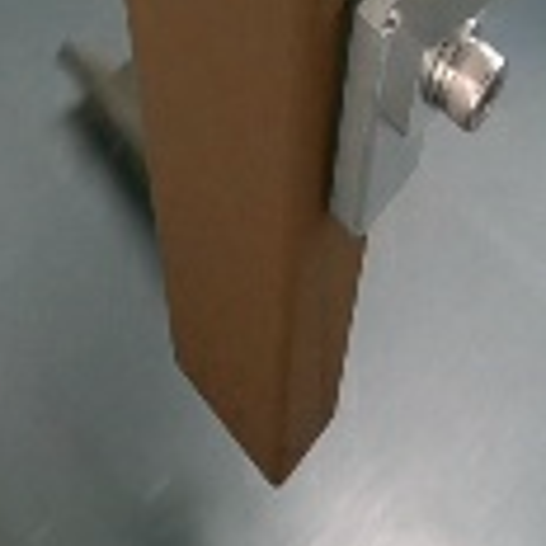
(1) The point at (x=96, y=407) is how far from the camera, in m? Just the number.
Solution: 0.318
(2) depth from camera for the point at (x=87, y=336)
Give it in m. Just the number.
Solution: 0.333
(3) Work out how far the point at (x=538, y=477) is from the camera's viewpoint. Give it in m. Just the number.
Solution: 0.313
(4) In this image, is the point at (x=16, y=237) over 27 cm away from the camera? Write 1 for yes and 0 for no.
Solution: 1
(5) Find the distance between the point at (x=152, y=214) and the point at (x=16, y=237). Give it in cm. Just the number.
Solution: 6.8
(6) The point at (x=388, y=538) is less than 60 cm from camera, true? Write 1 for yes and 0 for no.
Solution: 1
